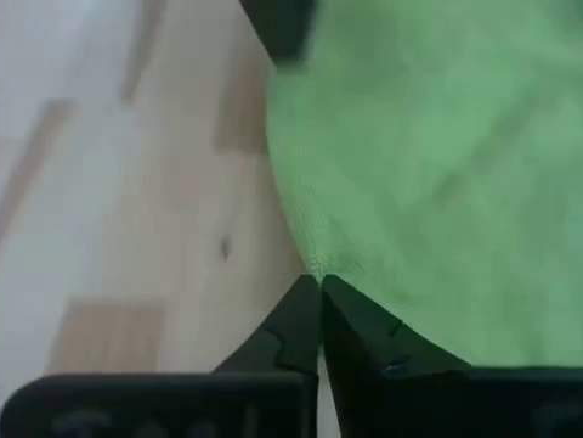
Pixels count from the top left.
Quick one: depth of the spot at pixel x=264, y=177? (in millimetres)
Around 178 mm.
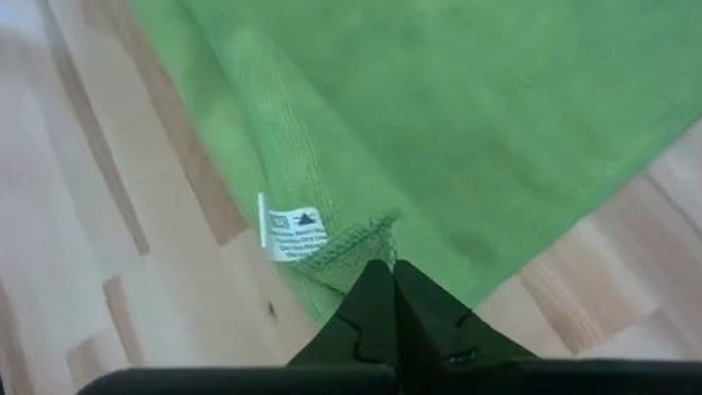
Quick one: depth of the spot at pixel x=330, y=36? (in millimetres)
Around 268 mm.
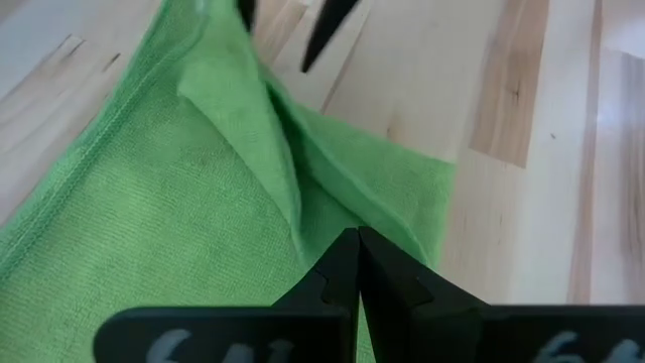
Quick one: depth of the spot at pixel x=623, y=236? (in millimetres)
Around 189 mm.
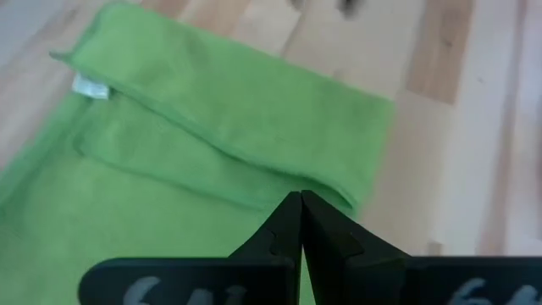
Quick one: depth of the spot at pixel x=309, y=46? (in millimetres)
Around 213 mm.
